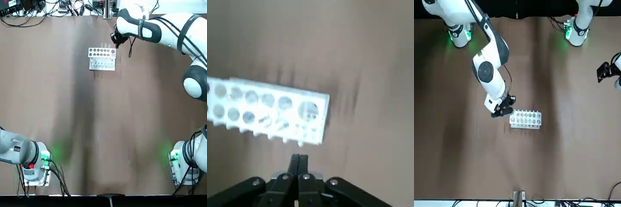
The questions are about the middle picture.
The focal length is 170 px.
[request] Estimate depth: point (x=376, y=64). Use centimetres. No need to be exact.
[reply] 31
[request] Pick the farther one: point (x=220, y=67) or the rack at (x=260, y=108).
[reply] point (x=220, y=67)
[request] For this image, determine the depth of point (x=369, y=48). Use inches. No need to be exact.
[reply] 12
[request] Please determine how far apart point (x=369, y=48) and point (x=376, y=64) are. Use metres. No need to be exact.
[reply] 0.03
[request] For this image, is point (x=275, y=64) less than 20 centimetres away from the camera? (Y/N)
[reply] N
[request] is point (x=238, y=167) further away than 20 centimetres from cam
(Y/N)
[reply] Y
